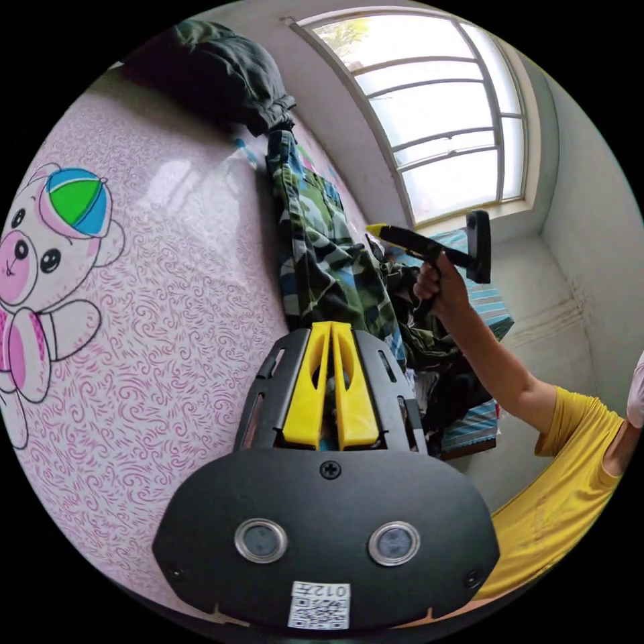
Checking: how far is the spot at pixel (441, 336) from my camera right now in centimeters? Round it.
It's 81 cm away.

